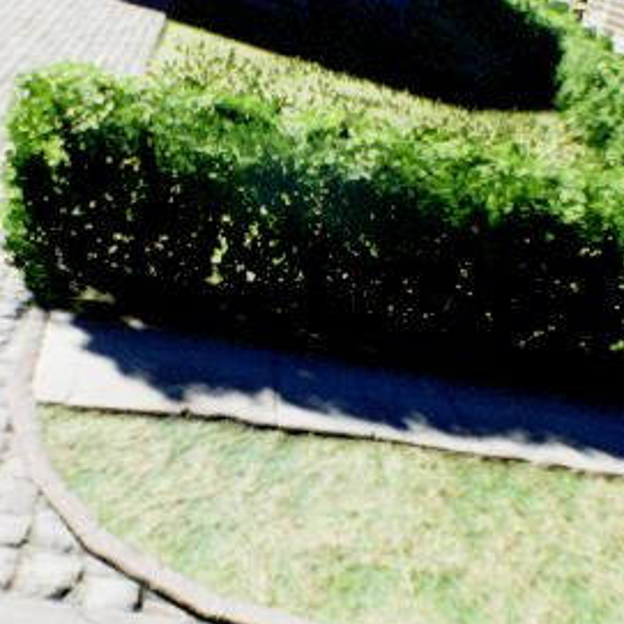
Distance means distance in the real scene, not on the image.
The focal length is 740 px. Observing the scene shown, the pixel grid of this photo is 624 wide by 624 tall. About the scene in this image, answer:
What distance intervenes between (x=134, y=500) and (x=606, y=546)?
11.5ft

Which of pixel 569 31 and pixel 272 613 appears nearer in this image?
pixel 272 613

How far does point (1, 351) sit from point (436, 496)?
3.70 meters

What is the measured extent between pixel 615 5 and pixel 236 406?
20.1 meters

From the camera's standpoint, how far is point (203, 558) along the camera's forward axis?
459cm

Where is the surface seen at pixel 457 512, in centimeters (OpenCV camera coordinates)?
(106, 149, 556)

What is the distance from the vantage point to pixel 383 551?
5025 millimetres

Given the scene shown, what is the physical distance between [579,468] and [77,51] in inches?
426

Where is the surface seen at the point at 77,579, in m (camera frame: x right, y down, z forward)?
(-1.41, 1.59, 4.31)

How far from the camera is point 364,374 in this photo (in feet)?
22.7

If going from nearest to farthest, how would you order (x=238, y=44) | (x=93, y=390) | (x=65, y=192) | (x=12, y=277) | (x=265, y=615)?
1. (x=265, y=615)
2. (x=93, y=390)
3. (x=65, y=192)
4. (x=12, y=277)
5. (x=238, y=44)

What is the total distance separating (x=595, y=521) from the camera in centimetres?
587

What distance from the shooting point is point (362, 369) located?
22.9ft

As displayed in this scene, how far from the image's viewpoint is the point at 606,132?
15.1 meters

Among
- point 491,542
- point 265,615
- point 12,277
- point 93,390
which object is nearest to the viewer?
point 265,615

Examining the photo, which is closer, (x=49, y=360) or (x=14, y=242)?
(x=49, y=360)

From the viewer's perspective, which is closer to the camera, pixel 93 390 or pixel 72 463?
pixel 72 463

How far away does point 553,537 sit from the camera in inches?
220

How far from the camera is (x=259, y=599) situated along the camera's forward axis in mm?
4423

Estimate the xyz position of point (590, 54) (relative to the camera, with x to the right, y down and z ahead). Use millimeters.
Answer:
(6158, -5751, 16829)

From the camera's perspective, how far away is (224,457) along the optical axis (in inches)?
215

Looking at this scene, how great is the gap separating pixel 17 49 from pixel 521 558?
11.3 metres

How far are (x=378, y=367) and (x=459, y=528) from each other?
2.03 m
